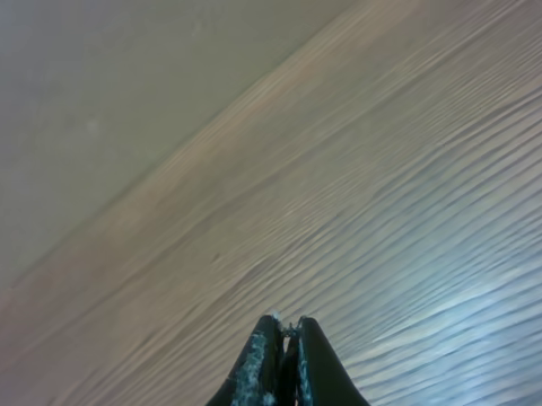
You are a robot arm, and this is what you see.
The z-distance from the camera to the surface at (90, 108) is 48.7 cm.
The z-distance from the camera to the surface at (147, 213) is 53.5 cm.
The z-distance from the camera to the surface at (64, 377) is 49.5 cm.
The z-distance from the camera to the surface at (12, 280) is 69.3 cm.
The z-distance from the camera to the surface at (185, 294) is 42.6 cm.
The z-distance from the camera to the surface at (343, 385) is 5.9 cm.
